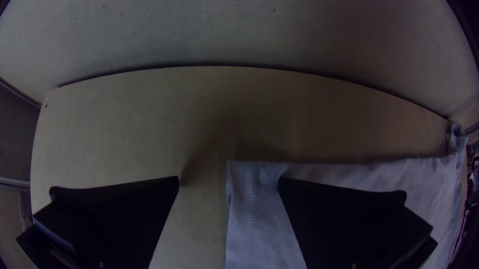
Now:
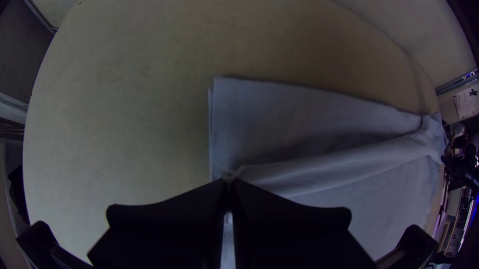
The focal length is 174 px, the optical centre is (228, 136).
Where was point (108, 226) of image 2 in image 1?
out of view
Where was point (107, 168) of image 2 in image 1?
out of view
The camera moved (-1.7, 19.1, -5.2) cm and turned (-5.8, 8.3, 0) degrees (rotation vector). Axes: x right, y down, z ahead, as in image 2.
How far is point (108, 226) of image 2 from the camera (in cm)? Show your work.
Match in image 1: out of view, so can't triangulate
Estimated depth ≈ 12.1 cm
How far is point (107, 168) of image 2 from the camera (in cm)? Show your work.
Match in image 1: out of view, so can't triangulate
Estimated depth ≈ 13.2 cm
